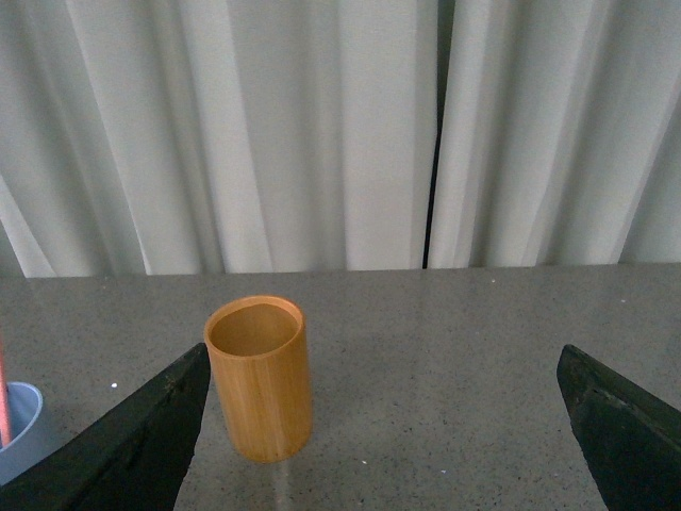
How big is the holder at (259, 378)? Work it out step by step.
True size ~ 14.7 cm
Opposite edges: (252, 296), (266, 462)
Size in the image = sqrt((266 - 252)**2 + (462 - 296)**2) = 167 px
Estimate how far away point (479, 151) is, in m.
0.56
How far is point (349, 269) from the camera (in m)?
0.68
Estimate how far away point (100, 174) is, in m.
0.63
